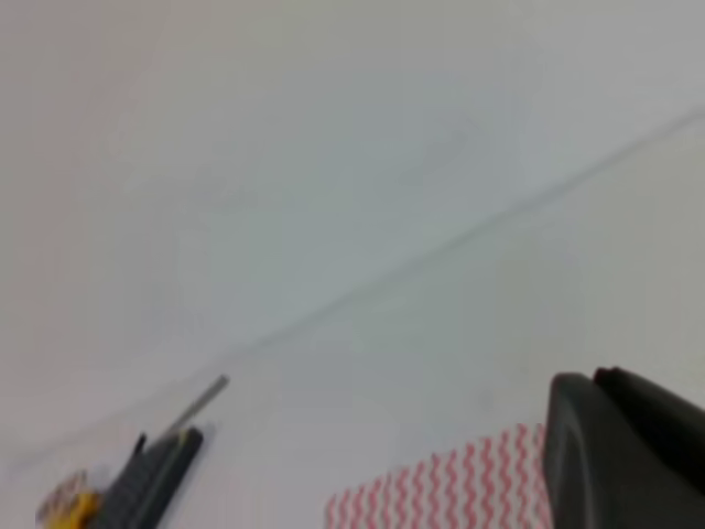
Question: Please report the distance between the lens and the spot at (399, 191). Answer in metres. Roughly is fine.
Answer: About 0.81 m

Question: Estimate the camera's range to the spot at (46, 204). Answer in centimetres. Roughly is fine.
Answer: About 85 cm

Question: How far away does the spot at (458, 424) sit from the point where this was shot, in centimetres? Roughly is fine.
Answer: About 52 cm

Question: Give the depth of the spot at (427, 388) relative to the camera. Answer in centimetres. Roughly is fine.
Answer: About 58 cm

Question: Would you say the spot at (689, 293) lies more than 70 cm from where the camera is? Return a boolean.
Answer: False

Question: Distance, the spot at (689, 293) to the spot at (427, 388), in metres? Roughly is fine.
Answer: About 0.22 m

